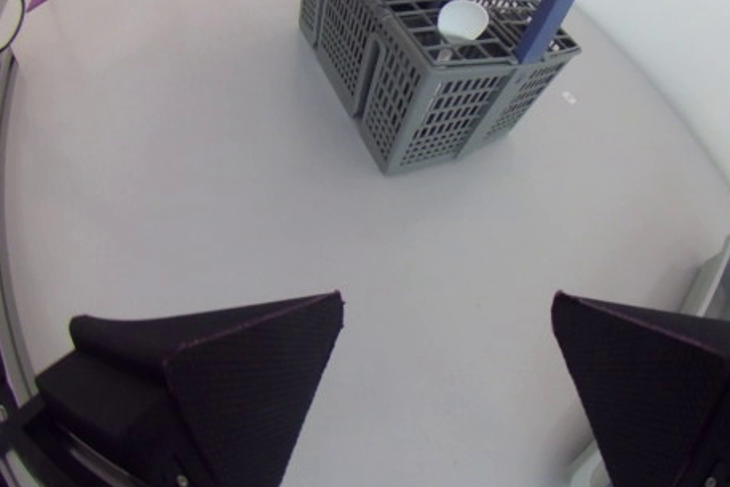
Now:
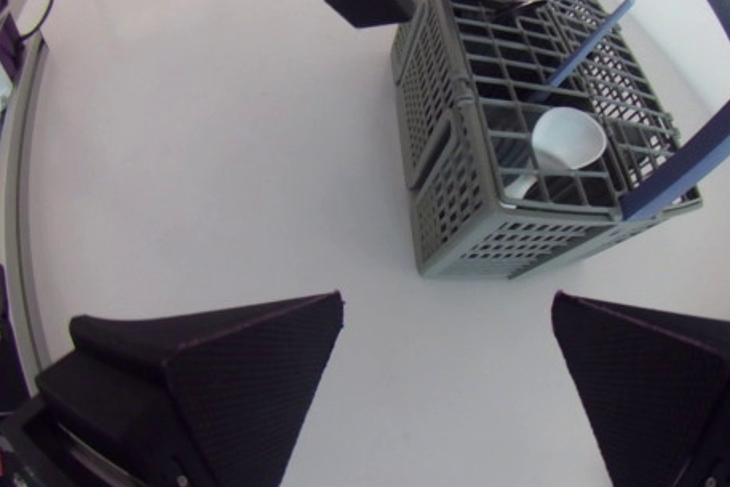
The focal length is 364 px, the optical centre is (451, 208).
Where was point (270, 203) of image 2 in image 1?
[192, 162]
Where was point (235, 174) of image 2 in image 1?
[166, 142]
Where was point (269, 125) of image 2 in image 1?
[194, 101]
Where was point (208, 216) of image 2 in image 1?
[144, 177]
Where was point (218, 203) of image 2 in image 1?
[152, 166]
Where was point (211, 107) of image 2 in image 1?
[150, 93]
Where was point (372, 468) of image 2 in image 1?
hidden
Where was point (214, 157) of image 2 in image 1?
[151, 131]
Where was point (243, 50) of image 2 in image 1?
[177, 45]
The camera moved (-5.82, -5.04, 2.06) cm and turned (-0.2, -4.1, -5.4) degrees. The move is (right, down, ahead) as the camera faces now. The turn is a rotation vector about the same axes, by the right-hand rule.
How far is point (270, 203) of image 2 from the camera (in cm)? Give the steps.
Match in image 1: (192, 162)
Lens distortion: too large to triangulate
Depth ≈ 21.7 cm
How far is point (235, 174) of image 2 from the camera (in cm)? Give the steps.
Match in image 1: (166, 142)
Lens distortion: too large to triangulate
Depth ≈ 21.5 cm
